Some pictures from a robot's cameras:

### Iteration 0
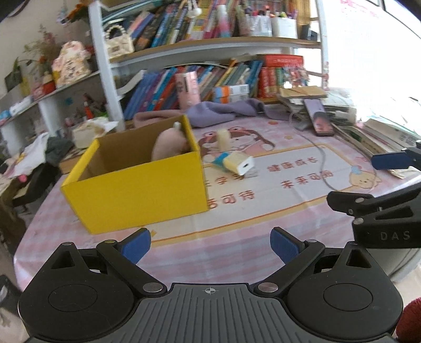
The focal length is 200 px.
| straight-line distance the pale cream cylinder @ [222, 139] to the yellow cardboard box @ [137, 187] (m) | 0.280 |
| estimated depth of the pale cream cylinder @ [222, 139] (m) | 0.493 |

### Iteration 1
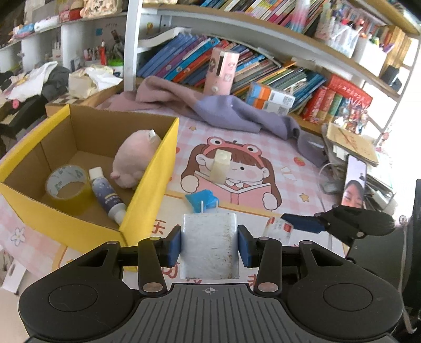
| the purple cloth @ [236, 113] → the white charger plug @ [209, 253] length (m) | 0.472 |
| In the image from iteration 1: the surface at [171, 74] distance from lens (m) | 0.604 |
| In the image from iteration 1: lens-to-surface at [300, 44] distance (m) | 0.481 |
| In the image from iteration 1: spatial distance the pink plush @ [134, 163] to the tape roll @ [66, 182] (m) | 0.159 |
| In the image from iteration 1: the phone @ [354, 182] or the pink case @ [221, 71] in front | phone |
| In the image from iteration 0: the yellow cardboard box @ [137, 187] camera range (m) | 0.282 |
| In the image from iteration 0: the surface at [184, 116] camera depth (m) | 0.433 |
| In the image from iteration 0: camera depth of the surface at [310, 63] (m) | 0.831 |
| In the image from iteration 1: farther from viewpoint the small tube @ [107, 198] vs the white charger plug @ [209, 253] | small tube |
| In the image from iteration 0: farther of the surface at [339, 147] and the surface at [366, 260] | surface at [339, 147] |
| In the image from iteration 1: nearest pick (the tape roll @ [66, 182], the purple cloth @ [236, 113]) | tape roll |
